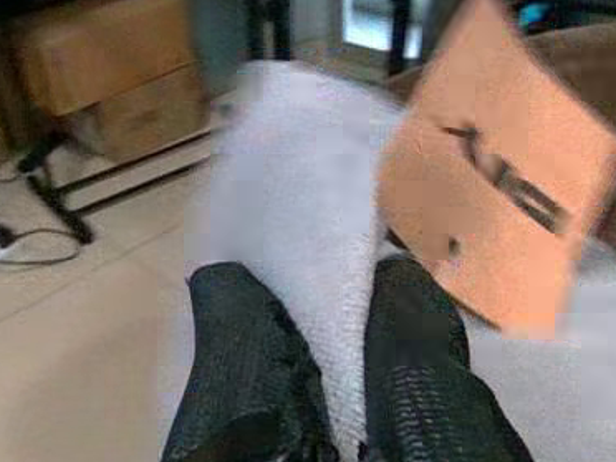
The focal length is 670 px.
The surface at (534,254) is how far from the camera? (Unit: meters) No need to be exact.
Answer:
I'd estimate 0.13 m.
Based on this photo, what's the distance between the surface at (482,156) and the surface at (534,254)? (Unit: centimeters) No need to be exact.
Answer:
~2 cm
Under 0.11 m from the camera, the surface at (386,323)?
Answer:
yes
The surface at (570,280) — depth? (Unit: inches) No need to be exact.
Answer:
Somewhere near 5 in.
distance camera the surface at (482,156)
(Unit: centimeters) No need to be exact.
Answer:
Approximately 13 cm.
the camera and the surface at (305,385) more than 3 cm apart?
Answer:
yes
